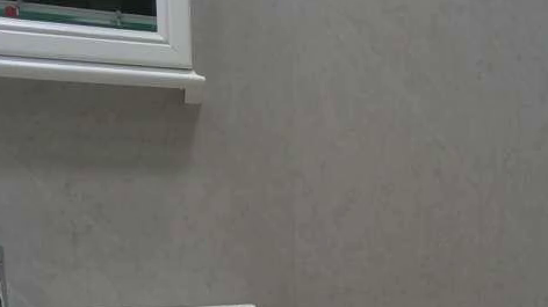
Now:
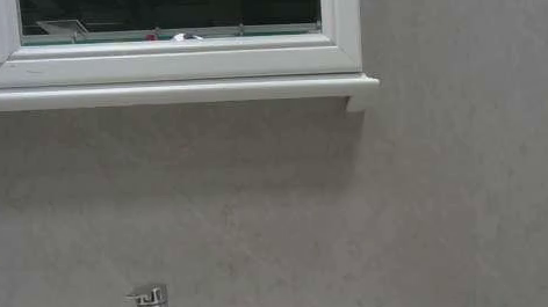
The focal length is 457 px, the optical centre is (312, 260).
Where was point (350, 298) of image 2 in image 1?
[185, 266]
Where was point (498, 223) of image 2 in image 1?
[313, 206]
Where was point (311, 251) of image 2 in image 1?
[150, 223]
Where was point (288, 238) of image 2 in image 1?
[129, 210]
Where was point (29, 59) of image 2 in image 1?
out of view
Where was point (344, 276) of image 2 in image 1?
[180, 246]
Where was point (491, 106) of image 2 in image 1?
[308, 110]
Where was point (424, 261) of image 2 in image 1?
[251, 235]
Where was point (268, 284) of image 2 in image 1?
[109, 251]
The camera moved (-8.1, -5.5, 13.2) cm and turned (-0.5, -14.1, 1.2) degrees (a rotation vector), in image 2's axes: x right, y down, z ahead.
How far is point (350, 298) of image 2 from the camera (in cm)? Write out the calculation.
In image 1: (185, 266)
Lens distortion: small
Corrected for the turn = (185, 266) rotated by (0.5, 14.1, -1.2) degrees = (301, 263)
Disparity in x = 301 - 350 = -49 px
Pixels from centre = 301 - 312 = -11 px
Depth = (focal length * move right - pixels from centre * move ahead) / disparity = (457 * (-8.1) - (-11) * 13.2) / (-49) = (-3701.7 - (-145.2)) / (-49) = -3556.5 / (-49) = 72.6 cm
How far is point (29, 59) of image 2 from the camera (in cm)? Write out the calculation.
In image 1: out of view, so can't triangulate
Estimated depth ≈ 56.7 cm
